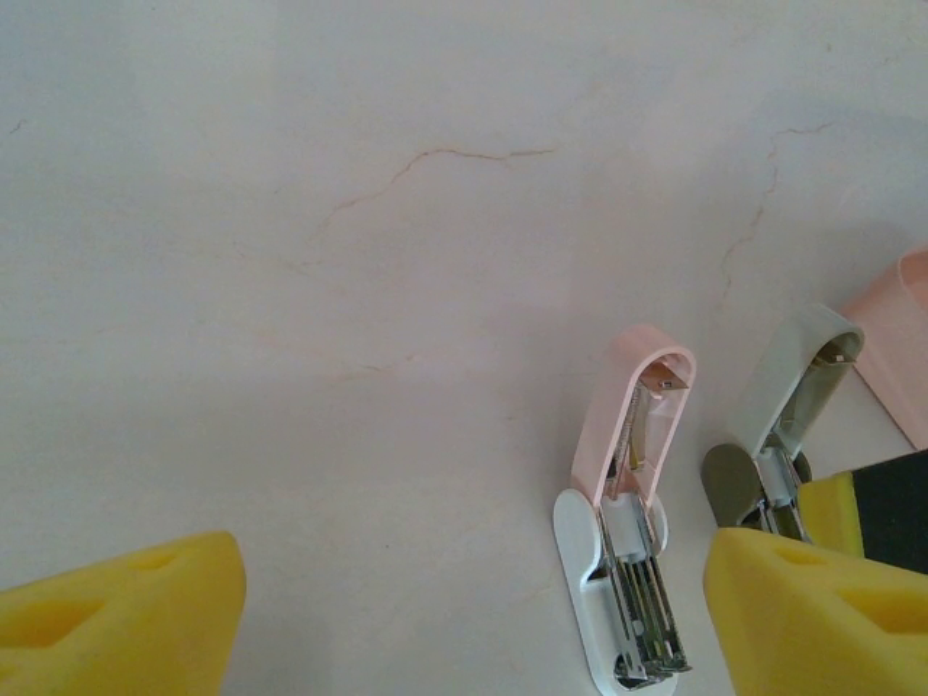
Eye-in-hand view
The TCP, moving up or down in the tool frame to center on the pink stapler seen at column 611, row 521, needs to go 0.05 m down.
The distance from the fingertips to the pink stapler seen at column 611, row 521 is 0.10 m.
